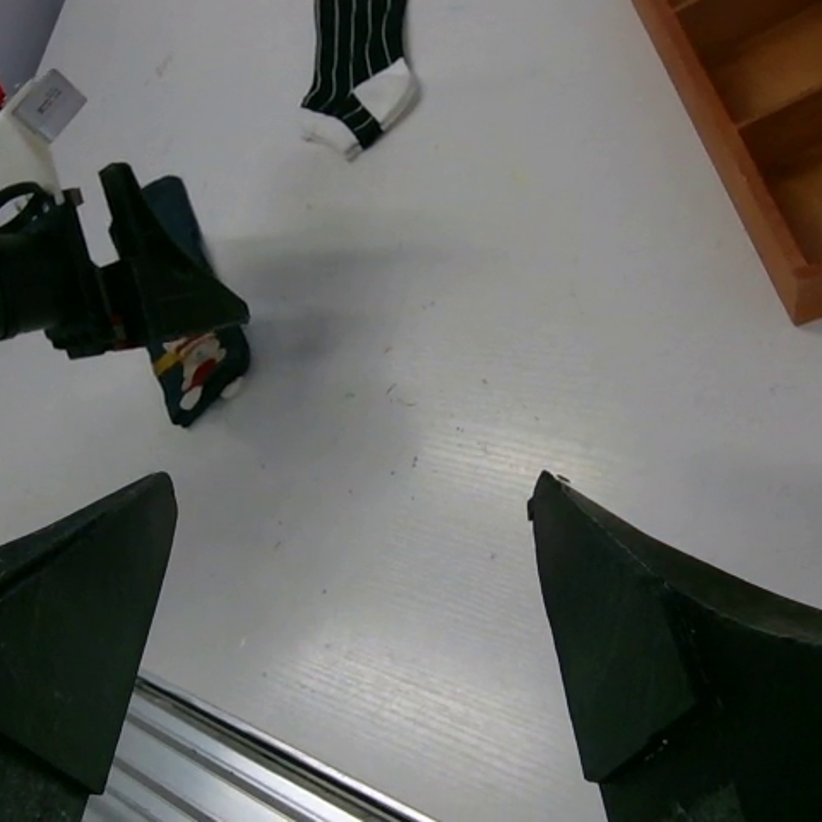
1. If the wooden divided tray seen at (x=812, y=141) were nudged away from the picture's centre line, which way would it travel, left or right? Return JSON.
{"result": "right"}
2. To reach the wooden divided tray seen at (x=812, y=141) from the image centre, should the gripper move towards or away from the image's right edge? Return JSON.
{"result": "towards"}
